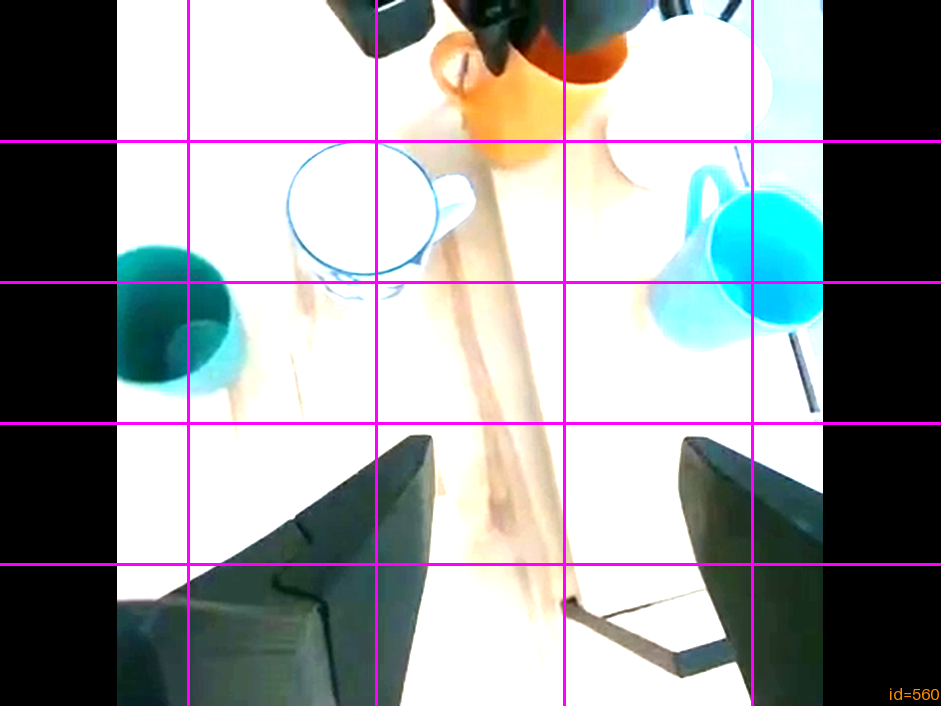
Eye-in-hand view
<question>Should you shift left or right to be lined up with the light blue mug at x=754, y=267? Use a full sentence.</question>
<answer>To line up with the light blue mug at x=754, y=267, the gripper must shift right.</answer>
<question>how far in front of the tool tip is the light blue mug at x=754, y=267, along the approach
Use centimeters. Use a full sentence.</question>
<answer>Looking down the gripper's axis, the fingertips are behind the light blue mug at x=754, y=267 by 32.1cm.</answer>
